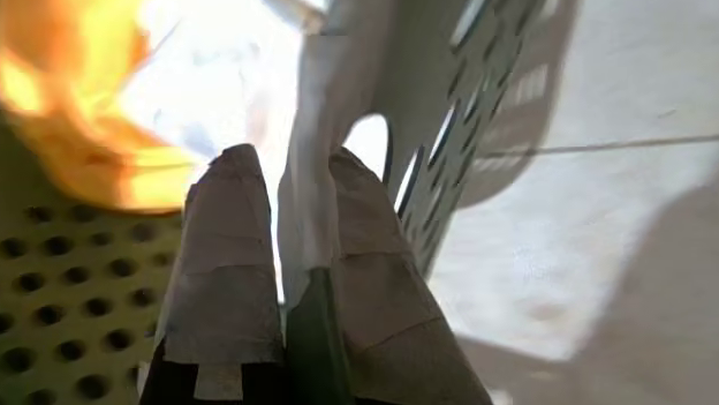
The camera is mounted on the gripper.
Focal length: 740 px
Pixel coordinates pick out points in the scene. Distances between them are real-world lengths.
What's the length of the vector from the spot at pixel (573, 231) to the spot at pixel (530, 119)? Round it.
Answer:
My estimate is 7cm.
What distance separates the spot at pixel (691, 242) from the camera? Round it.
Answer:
I'd say 44cm.
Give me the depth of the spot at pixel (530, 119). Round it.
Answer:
Looks like 42cm.
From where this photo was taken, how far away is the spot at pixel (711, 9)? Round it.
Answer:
It's 38cm away.
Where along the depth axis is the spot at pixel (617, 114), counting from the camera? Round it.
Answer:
That's 41cm.
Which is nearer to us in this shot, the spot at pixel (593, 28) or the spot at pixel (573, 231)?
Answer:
The spot at pixel (593, 28) is closest.
